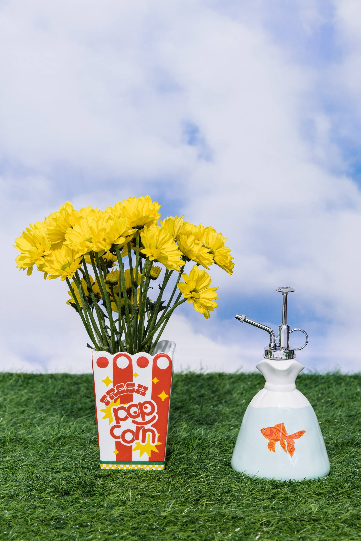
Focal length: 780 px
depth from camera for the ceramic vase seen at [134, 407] Approx. 96.8 centimetres
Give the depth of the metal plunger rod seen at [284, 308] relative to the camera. Approx. 97.2 centimetres
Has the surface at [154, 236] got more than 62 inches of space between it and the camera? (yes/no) No
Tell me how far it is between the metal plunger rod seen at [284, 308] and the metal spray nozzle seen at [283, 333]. Approx. 3.2 centimetres
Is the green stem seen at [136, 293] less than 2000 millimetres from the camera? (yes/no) Yes
